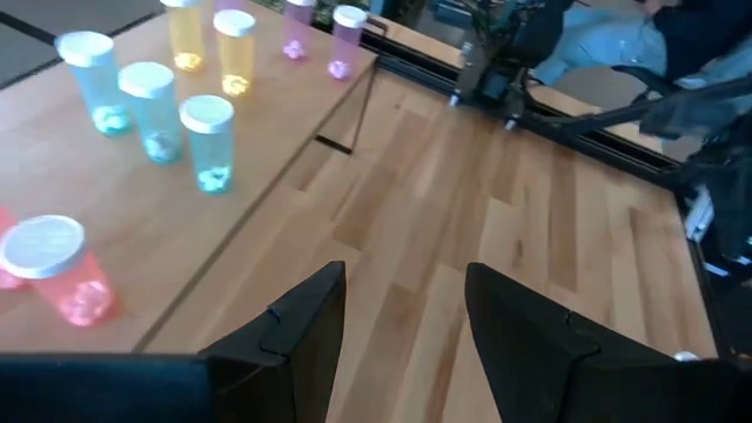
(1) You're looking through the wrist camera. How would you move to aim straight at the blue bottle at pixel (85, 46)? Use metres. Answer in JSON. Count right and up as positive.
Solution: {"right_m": -0.18, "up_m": 0.07}
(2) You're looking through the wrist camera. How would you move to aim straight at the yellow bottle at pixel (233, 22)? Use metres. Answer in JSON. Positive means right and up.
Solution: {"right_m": -0.12, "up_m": 0.09}
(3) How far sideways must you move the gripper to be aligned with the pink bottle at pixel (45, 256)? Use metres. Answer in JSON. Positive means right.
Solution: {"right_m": -0.14}
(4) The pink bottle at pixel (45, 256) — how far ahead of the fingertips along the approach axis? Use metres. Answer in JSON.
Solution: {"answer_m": 0.03}
